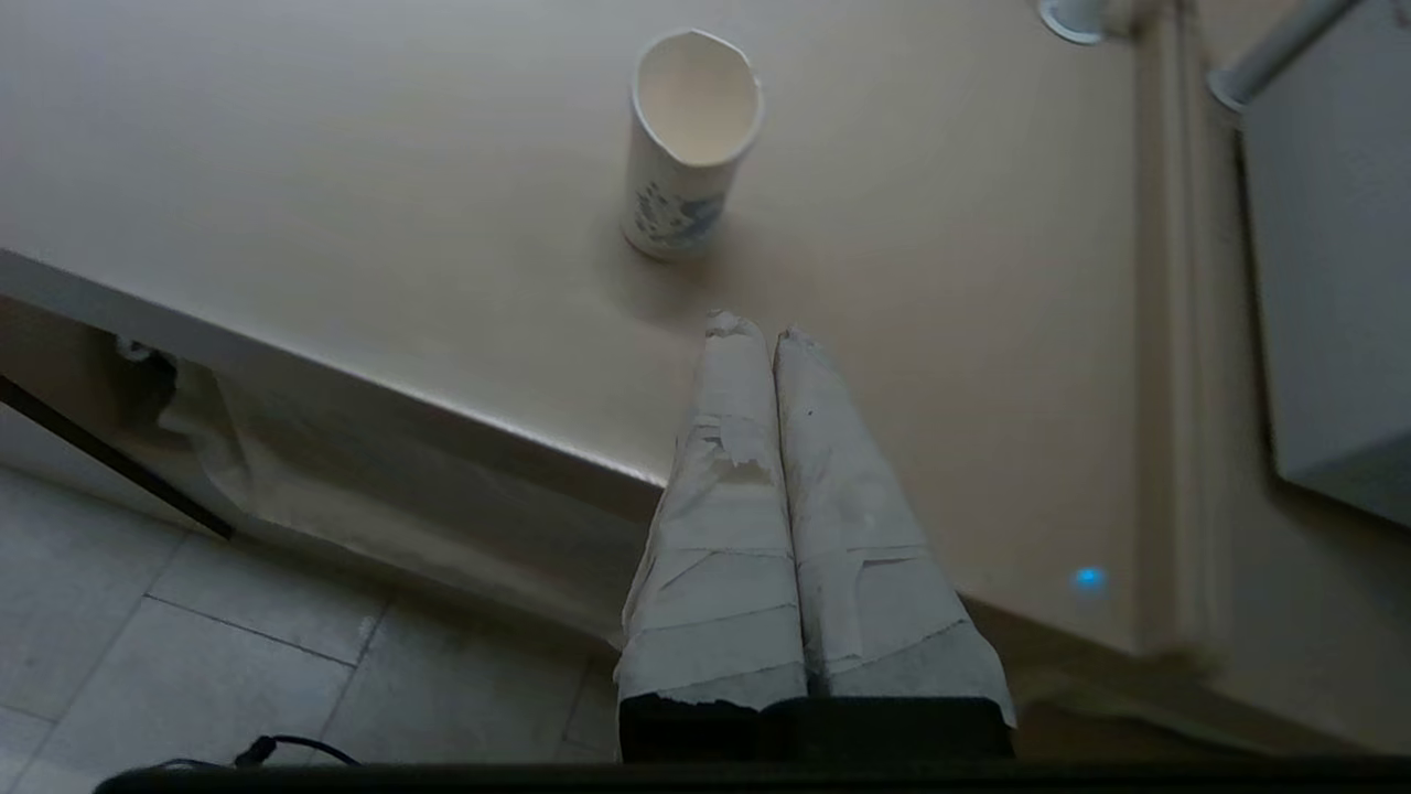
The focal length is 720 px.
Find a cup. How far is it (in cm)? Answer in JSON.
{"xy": [690, 143], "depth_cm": 31.0}
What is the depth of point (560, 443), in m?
0.329
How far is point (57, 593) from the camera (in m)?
1.040
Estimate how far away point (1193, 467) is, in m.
0.363
